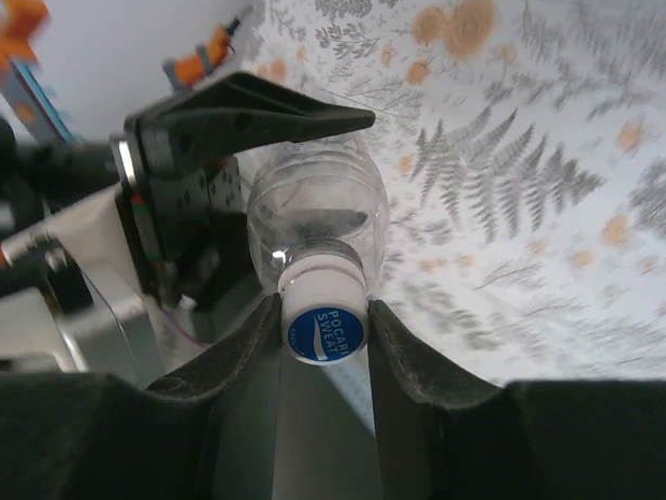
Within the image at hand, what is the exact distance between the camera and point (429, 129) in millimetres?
372

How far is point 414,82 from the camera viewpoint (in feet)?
1.250

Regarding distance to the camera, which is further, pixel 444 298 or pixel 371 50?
pixel 371 50

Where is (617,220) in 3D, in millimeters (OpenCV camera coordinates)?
(180, -18, 266)

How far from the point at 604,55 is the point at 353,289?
0.251m

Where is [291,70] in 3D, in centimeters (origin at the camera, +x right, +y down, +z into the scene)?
(-5.2, -22.4, 52.5)

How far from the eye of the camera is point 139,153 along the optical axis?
5.88 inches

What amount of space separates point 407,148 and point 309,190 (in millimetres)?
243

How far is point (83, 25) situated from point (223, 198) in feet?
1.575

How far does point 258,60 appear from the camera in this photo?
58.5 cm

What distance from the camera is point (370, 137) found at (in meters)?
0.429

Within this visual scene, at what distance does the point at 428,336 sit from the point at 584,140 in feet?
0.670

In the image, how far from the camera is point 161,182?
16.4cm

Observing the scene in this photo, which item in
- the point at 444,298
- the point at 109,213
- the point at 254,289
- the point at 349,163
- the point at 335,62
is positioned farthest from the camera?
the point at 335,62

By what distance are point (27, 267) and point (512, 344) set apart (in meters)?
0.315

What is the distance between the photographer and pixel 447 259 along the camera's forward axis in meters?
0.367

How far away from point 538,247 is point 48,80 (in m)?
0.616

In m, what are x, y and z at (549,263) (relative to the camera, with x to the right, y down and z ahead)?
(0.154, 0.010, 0.300)

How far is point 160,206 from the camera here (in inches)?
6.52

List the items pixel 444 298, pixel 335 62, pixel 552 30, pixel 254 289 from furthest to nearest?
pixel 335 62 > pixel 444 298 > pixel 552 30 > pixel 254 289

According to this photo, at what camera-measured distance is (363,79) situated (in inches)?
16.93

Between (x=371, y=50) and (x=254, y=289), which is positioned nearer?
(x=254, y=289)
